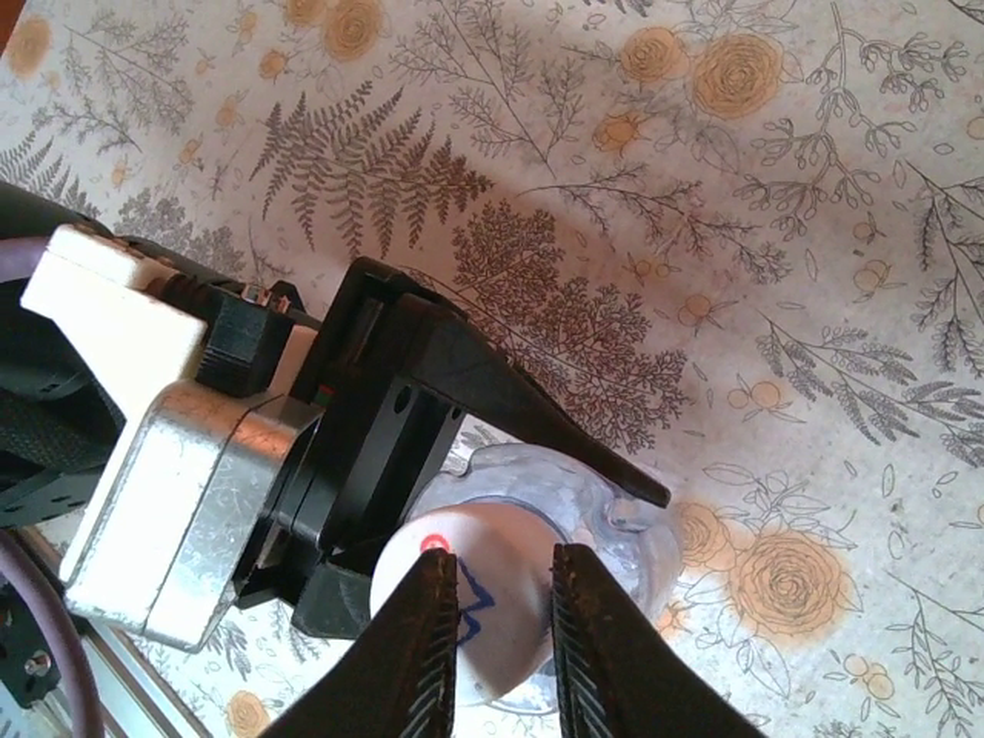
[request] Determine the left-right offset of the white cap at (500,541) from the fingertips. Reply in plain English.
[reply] The lateral shift required before the jaws line up with the white cap at (500,541) is 0.1 centimetres left.
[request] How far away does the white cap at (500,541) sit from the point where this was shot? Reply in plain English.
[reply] Seen from the camera, the white cap at (500,541) lies at a depth of 9.6 centimetres.
